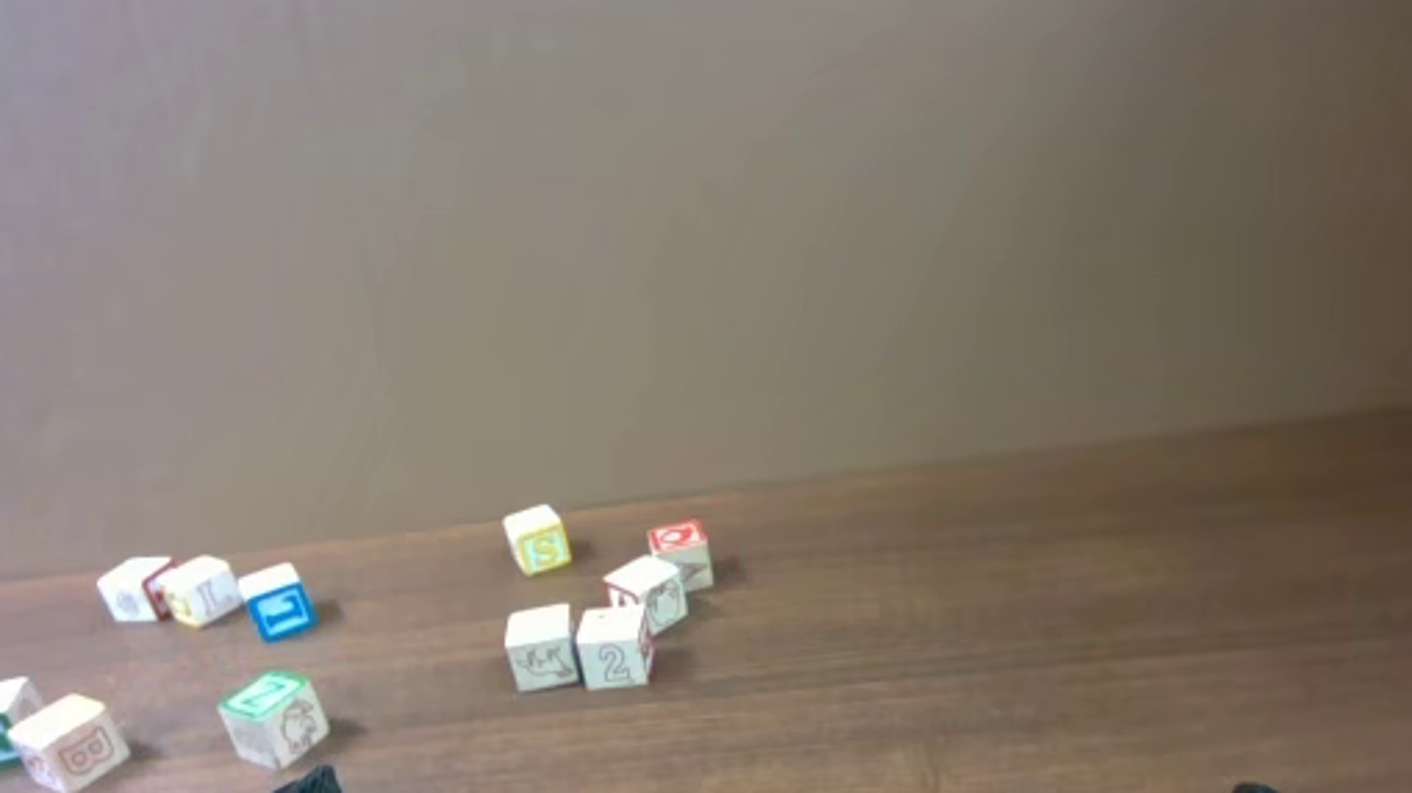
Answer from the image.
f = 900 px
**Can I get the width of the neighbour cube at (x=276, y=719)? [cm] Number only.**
4.1

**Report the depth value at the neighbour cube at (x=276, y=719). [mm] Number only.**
407

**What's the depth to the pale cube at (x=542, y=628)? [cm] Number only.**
44.4

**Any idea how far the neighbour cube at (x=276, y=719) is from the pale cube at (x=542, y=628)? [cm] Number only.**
12.4

